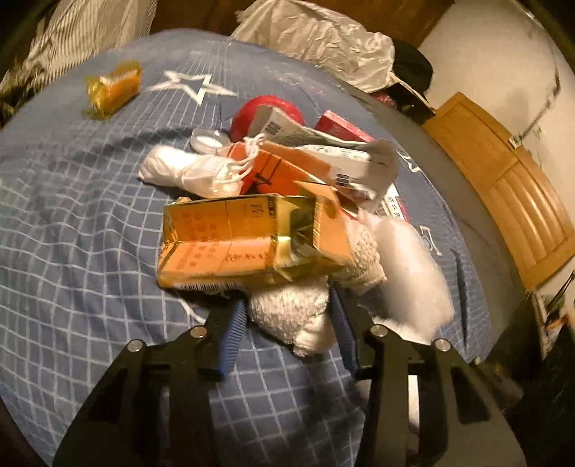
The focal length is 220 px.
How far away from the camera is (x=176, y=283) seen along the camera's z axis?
0.10 metres

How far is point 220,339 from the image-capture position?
7.3 cm

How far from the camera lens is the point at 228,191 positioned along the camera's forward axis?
0.13m

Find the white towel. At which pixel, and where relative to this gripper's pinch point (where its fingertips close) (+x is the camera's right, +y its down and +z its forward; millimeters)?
[298,316], offset (5, 2, -29)

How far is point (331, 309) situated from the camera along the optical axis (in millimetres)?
102

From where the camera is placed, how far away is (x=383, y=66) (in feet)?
3.68

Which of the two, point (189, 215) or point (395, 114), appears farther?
point (395, 114)

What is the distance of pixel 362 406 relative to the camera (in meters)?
0.12

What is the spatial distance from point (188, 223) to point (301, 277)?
0.221 feet

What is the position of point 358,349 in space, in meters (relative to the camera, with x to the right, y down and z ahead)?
(0.024, 0.039, 0.068)

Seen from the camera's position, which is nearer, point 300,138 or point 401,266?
point 401,266

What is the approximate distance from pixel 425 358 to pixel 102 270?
0.519 feet

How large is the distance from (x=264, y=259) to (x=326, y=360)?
8.7 cm

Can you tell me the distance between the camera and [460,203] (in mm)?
598

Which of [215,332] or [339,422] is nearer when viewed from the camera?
[215,332]

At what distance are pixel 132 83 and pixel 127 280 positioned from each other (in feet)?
0.74

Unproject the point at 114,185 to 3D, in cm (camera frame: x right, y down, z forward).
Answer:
(-12.4, -3.9, 11.7)

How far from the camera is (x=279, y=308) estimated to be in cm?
10.2
